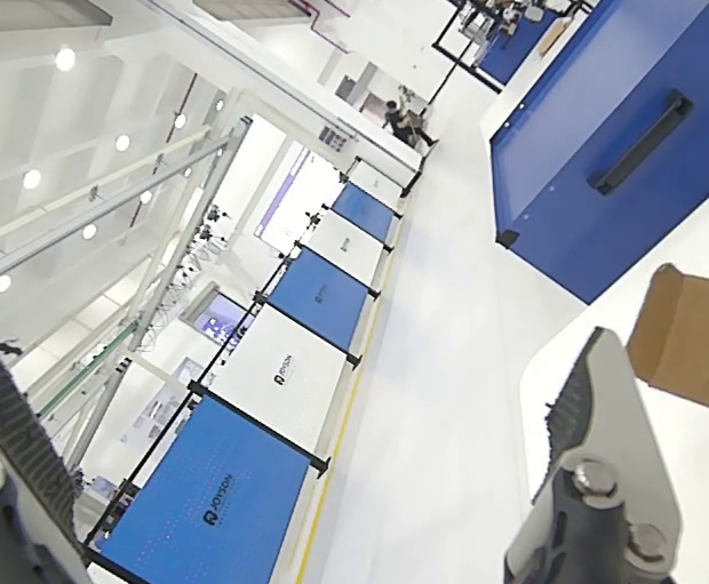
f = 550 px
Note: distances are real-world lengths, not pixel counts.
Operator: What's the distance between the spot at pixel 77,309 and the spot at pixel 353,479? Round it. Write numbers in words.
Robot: Five hundred centimetres.
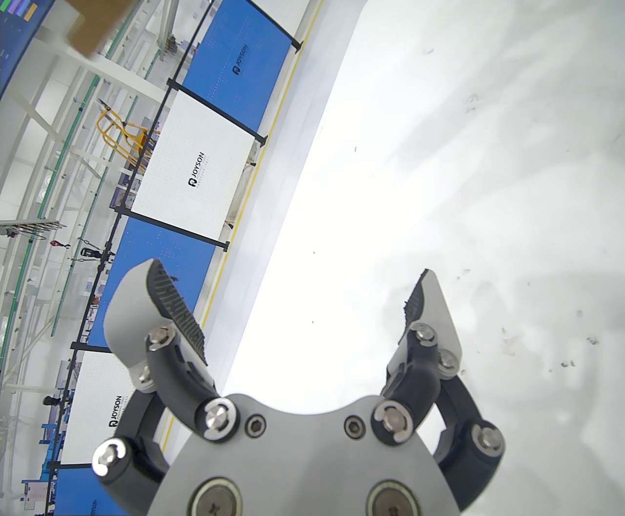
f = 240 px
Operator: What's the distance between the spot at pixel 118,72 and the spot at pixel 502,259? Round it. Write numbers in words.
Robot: Three hundred seventy centimetres.
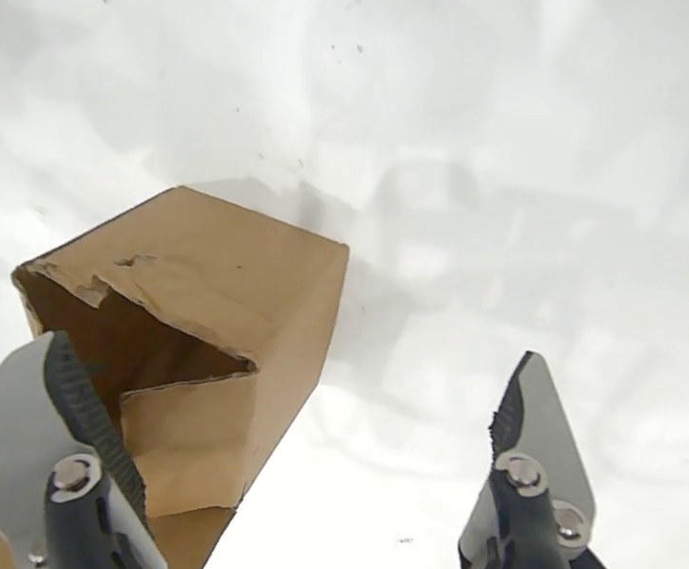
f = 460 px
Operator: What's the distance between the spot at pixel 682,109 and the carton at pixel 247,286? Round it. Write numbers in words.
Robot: Thirteen centimetres.
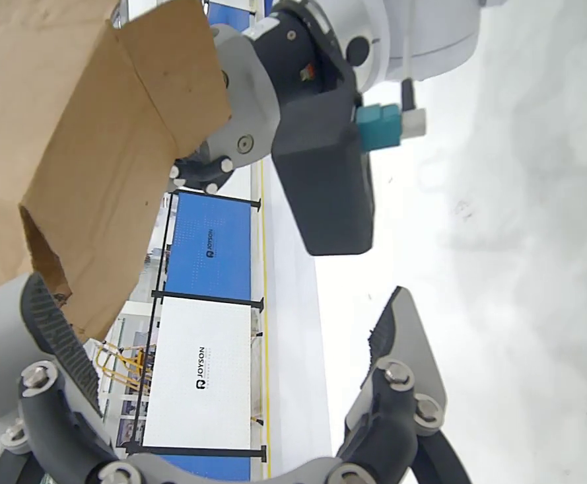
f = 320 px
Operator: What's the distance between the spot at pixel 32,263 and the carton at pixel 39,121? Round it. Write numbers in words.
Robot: Five centimetres.
